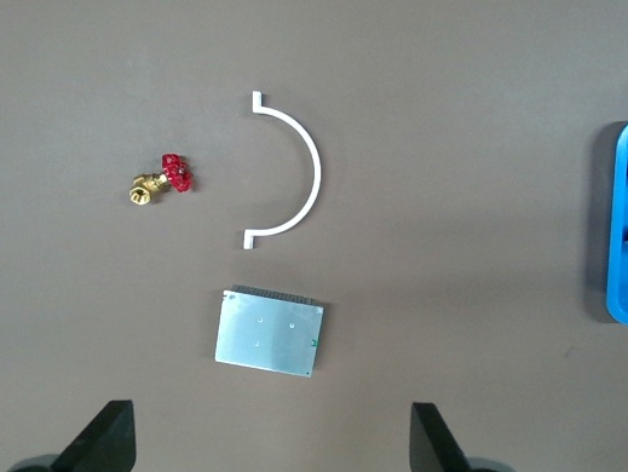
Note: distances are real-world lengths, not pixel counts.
How much distance lies between the point at [412, 159] and the point at [23, 199], point to point?
52.0 cm.
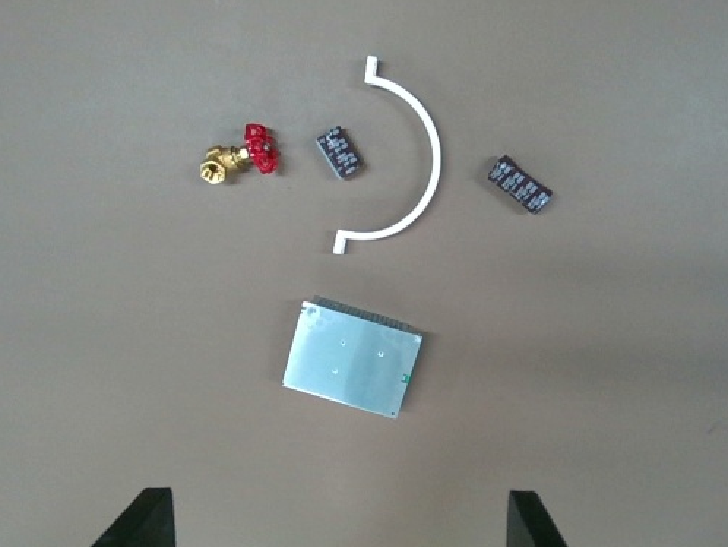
How much distance lies between the point at [507, 54] and the point at [620, 389], point to point?
37.6 cm.
